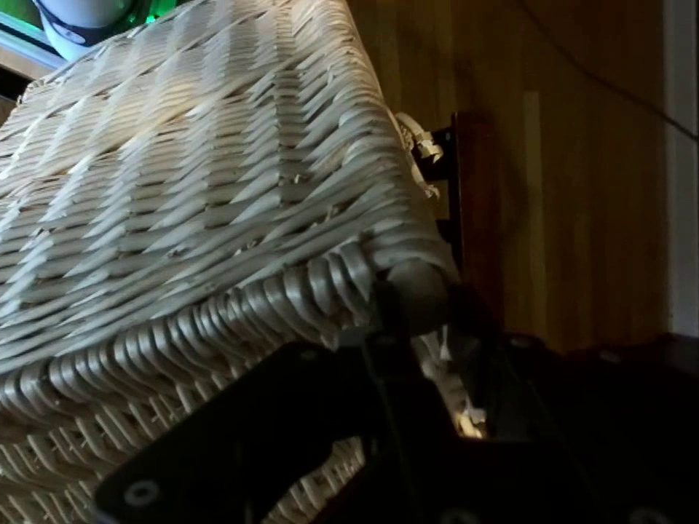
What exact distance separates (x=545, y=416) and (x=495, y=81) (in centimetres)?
171.3

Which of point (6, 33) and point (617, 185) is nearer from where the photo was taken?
point (6, 33)

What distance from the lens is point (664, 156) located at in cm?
186.4

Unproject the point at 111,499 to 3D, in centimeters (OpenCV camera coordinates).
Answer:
(-3.6, 3.5, 7.8)

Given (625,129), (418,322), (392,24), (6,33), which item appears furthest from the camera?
(625,129)

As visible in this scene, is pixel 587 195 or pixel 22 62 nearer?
pixel 22 62

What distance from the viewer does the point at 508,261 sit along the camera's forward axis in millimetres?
1726

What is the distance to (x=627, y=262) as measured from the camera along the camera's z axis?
6.104 feet

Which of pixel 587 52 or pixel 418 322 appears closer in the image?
pixel 418 322

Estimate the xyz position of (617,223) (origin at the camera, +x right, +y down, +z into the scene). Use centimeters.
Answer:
(89.1, -12.8, 183.4)

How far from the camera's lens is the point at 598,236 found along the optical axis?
1.818 metres

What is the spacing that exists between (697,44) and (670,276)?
75.8cm

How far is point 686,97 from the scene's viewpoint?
5.879 feet

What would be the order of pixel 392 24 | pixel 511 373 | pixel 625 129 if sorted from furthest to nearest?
pixel 625 129
pixel 392 24
pixel 511 373

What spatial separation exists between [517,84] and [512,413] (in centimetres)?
173.7

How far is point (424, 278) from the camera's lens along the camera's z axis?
15.1 cm

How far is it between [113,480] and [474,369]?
0.092 meters

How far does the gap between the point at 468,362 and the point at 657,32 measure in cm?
207.5

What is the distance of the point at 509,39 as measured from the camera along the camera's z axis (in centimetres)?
165.6

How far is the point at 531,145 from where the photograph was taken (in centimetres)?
171.3

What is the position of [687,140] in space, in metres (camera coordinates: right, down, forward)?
(1.106, -0.400, 1.815)

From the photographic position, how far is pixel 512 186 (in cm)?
170.4

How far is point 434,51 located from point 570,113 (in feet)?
1.644
